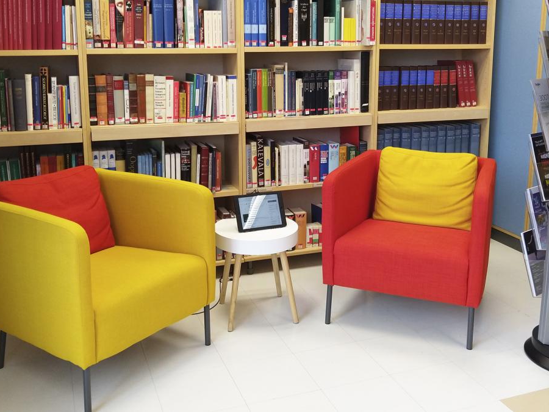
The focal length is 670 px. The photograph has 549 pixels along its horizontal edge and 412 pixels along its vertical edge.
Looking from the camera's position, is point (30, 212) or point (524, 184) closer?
point (30, 212)

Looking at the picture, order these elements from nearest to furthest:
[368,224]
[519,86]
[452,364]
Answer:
[452,364] → [368,224] → [519,86]

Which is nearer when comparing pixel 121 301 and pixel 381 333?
pixel 121 301

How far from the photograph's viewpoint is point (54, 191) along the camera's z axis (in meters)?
2.76

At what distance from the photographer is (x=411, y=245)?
2.97 meters

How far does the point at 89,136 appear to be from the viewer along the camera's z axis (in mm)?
3336

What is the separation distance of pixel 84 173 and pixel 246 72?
1151mm

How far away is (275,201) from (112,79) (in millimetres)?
1044

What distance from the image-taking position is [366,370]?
9.02 feet

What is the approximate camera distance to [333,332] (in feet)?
10.1

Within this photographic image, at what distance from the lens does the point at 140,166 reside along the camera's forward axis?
3.51m

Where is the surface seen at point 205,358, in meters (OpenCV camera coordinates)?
(-0.29, 0.65, 2.85)

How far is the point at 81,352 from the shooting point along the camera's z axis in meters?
2.31

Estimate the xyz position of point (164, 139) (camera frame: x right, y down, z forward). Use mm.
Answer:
(-618, -373, 3777)

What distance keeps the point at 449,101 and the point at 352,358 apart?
6.35 feet

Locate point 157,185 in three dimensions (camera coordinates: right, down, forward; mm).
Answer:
(-500, -86, 2865)

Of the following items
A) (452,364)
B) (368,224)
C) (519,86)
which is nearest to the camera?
(452,364)

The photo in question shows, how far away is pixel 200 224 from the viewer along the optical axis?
9.11 feet

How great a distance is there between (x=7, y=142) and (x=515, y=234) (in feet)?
9.85

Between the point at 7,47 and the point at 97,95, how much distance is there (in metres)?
0.47

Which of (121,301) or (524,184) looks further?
(524,184)

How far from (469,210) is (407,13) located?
51.5 inches

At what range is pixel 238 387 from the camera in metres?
2.61
